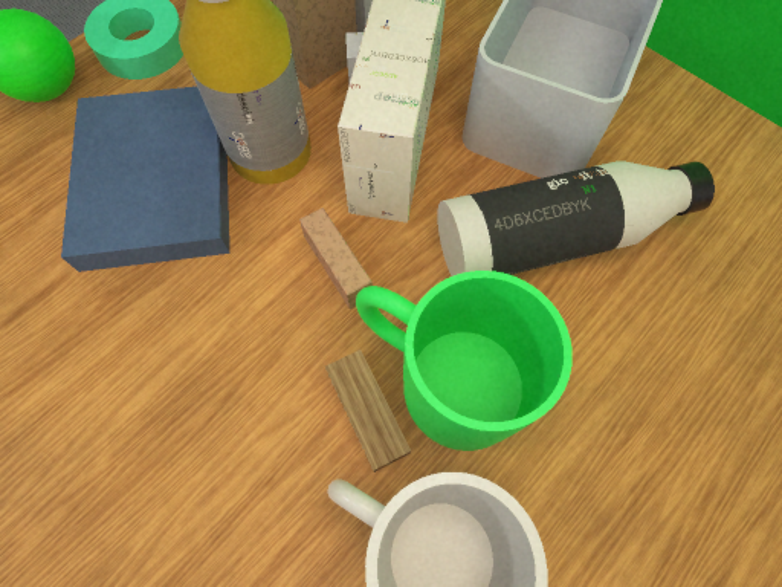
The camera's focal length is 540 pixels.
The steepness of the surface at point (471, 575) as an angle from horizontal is 0 deg.
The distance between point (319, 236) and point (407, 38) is 11.8 cm.
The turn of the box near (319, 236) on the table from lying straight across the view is 58 deg.
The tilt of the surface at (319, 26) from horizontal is 90 deg.
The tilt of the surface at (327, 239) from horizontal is 0 deg.
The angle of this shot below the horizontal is 67 deg.
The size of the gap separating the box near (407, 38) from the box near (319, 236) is 1.6 cm.
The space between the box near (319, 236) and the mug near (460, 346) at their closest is 1.7 cm.
